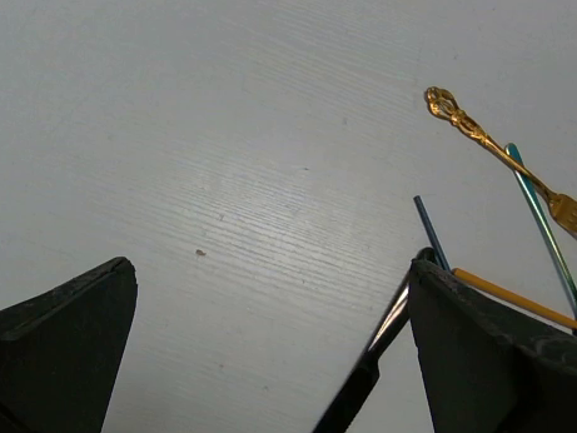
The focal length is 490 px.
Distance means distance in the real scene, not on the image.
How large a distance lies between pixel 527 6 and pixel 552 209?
191 millimetres

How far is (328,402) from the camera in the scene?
0.345 metres

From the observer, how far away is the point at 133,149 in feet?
1.179

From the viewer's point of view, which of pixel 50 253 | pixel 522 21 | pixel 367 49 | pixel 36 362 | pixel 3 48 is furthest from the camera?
pixel 522 21

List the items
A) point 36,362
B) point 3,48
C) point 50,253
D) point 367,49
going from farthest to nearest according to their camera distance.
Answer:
point 367,49 > point 3,48 > point 50,253 > point 36,362

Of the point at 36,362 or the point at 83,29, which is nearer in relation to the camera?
the point at 36,362

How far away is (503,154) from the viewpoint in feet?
1.336

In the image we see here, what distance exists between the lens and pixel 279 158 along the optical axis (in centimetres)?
37.7

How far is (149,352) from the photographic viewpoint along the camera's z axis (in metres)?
0.333

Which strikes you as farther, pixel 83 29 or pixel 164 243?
pixel 83 29

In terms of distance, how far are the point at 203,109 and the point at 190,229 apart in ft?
0.307

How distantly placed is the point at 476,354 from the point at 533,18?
0.449 meters

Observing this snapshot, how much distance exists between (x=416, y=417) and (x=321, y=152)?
0.683 ft

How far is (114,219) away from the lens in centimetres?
34.7

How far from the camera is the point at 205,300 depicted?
0.346 m

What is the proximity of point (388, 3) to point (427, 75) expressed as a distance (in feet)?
0.238

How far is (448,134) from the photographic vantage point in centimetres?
40.5

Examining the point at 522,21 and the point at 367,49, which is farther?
the point at 522,21

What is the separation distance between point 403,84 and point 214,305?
23.5cm

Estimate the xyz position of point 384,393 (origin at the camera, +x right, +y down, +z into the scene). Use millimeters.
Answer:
(69, 127, 353)

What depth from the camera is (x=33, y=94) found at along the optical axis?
35.6 cm

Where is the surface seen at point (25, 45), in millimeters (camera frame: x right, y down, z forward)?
(-196, -128, 362)

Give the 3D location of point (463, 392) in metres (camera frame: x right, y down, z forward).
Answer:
(0.036, 0.036, 0.101)
